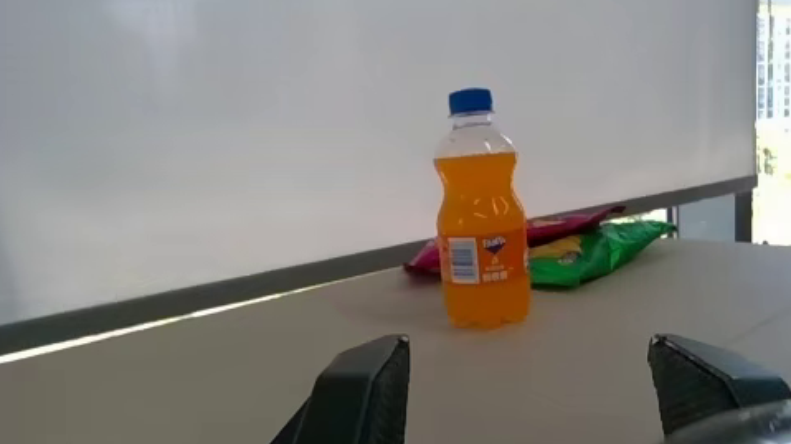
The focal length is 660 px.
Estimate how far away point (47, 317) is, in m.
0.611
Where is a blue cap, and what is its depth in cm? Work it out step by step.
Location: (471, 101)
Edge pixels: (449, 103), (490, 98)
Size in pixels = sqrt((490 - 449)^2 + (103 - 98)^2) = 41 px
True size ≈ 2.7 cm
Distance from the camera = focal length * true size / size in pixels = 660 * 2.7 / 41 = 43.5 cm
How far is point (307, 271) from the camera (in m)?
0.762
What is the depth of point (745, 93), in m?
1.236
